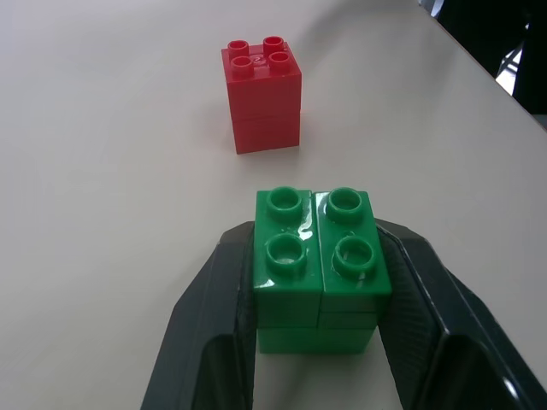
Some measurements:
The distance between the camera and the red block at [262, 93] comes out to 14.8 centimeters.
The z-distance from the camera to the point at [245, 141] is 16.4 centimeters.
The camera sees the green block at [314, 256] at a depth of 7.9 centimeters.
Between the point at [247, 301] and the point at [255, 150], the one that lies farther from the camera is the point at [255, 150].
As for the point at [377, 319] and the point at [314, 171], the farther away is the point at [314, 171].
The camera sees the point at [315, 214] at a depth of 8.8 centimeters.
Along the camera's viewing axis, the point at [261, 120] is 15.7 centimeters out.
